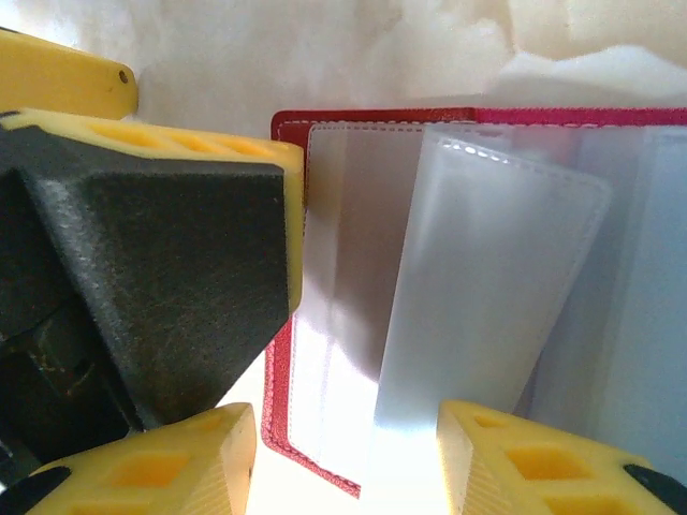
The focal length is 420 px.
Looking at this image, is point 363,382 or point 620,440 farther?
point 363,382

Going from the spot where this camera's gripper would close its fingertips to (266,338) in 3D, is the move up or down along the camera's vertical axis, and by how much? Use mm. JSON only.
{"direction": "up", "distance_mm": 19}

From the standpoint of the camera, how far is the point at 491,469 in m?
0.063

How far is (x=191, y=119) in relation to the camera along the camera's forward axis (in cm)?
14.0

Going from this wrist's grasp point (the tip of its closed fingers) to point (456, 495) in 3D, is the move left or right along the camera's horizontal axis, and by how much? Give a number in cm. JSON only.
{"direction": "right", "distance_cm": 2.1}

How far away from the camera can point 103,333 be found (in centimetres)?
6.0

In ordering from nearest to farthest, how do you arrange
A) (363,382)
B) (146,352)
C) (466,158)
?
(146,352), (466,158), (363,382)

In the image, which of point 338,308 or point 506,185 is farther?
point 338,308

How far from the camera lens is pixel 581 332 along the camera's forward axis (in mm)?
79

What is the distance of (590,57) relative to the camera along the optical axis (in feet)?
0.241

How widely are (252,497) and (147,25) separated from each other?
0.179m

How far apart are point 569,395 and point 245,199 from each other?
0.073 meters

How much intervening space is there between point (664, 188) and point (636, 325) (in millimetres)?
24

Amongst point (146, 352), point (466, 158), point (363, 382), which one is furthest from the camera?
point (363, 382)

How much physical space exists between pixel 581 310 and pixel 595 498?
0.033 metres

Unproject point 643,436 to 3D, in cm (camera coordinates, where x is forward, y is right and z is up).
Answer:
(7.5, 5.4, -3.1)

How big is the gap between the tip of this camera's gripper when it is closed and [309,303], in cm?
3.9

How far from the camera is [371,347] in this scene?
0.112 meters

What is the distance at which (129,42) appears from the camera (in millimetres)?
151

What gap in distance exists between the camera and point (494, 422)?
0.258 feet

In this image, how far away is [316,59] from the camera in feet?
0.350

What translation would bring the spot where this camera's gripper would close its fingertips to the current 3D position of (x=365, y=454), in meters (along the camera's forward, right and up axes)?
(0.029, 0.006, -0.021)

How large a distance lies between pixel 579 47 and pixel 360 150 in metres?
0.049

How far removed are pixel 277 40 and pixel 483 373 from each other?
99 mm

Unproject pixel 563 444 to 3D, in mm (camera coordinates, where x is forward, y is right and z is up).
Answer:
(70, 37, -30)

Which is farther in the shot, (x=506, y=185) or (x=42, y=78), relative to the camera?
(x=42, y=78)

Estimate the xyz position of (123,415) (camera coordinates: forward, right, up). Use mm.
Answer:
(74, -39, -27)
